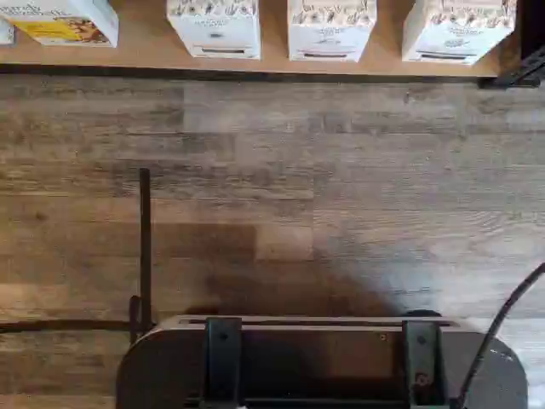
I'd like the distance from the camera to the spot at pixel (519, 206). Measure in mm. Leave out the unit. 957
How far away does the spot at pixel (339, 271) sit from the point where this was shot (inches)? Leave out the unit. 37.8
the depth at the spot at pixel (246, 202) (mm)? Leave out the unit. 966
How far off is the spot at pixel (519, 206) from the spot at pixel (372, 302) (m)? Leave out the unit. 0.324
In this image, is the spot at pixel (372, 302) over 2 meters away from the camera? nope
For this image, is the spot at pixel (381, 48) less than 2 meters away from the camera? yep
